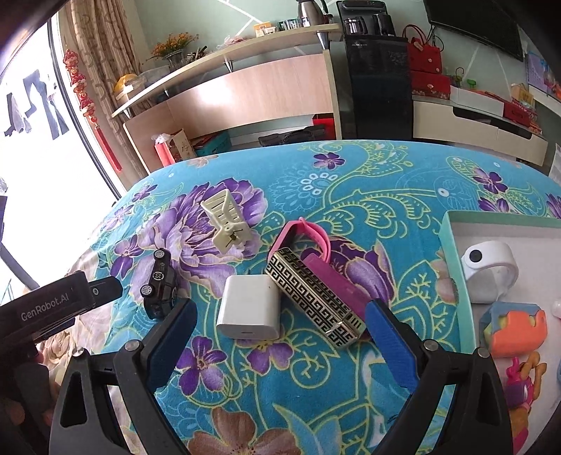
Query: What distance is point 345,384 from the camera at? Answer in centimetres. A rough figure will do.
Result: 11
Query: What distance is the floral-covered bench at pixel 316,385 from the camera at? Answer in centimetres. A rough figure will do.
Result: 11
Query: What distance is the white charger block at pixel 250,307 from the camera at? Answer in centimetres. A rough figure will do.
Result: 13
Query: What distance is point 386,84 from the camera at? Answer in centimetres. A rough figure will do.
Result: 76
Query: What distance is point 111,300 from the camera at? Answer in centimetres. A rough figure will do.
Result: 12
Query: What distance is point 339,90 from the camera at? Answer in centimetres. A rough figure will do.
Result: 106
